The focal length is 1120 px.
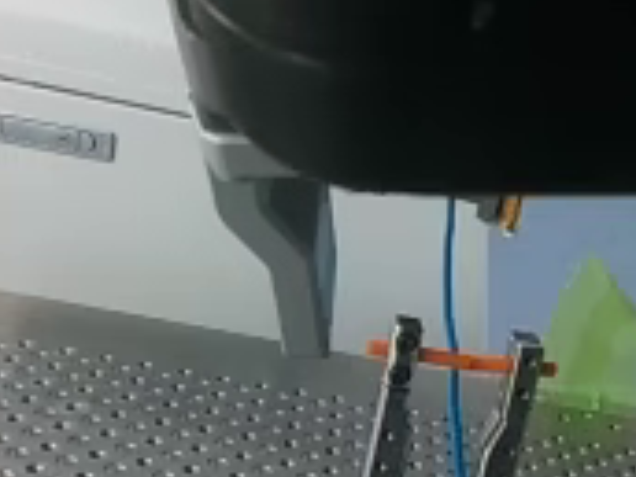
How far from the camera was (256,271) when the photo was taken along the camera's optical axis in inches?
43.64

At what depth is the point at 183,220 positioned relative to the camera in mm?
1096

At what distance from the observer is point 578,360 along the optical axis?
0.655 meters

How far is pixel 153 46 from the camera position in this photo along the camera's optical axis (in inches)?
50.75

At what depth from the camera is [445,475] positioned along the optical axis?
1.720ft

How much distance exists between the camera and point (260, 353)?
2.067 ft

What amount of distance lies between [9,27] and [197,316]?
1.242ft

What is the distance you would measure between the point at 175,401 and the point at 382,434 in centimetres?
34.4

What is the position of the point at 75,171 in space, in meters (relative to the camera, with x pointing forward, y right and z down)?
(1.090, -0.225, -0.062)

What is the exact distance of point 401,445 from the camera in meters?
0.224

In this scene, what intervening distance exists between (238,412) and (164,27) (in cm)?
80.6

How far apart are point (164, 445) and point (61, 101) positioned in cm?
62.9

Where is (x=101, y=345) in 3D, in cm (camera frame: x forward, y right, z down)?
(60.0, -11.2, 5.6)

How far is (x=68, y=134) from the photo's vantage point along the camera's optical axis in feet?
3.546

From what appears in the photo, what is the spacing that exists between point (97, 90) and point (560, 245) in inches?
17.80

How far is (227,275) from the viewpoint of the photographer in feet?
3.639

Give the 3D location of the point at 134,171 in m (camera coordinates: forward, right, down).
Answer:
(1.086, -0.170, -0.062)

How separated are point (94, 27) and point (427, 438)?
856 millimetres
